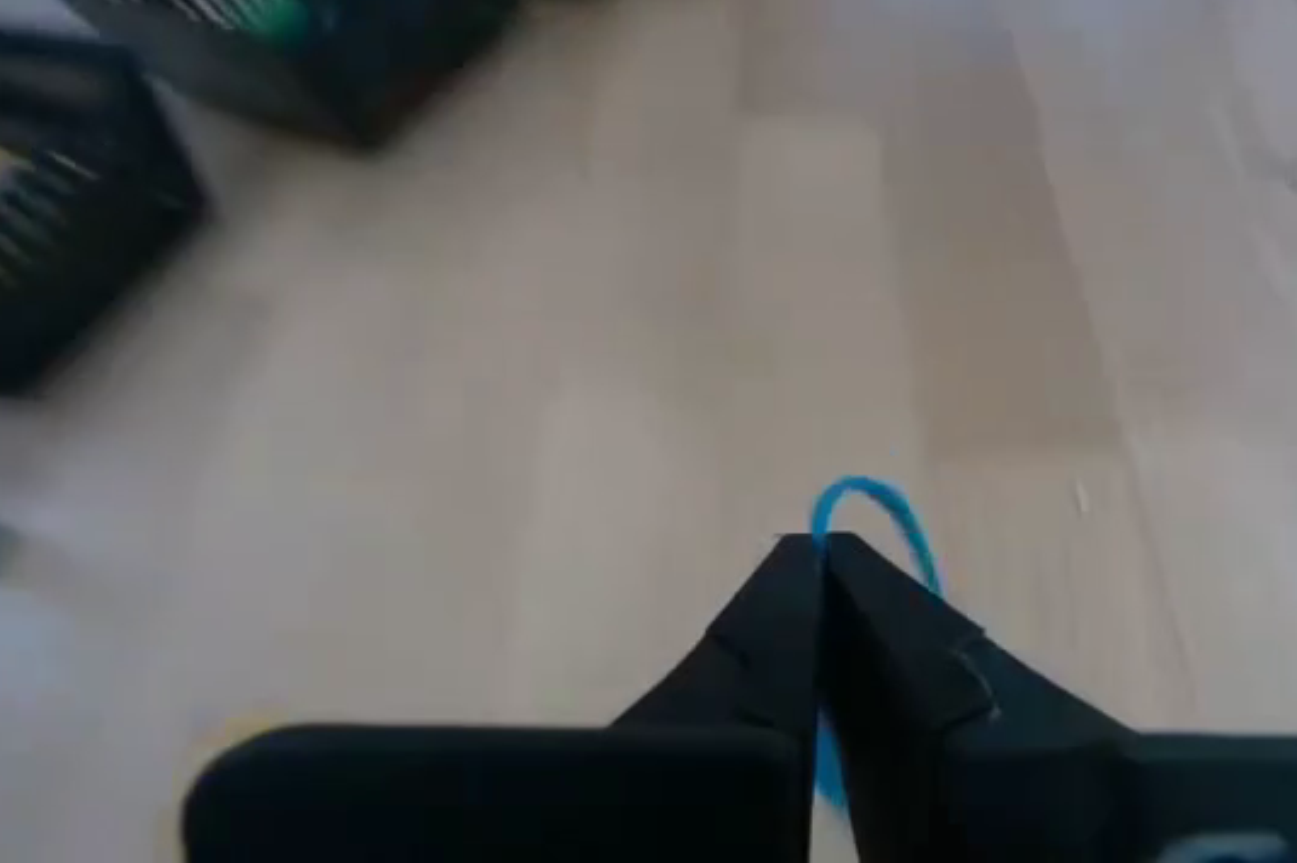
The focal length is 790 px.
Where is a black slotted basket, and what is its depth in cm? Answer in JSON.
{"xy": [95, 204], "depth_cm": 23.3}
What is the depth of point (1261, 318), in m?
0.195
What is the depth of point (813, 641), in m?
0.073
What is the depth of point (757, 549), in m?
0.178
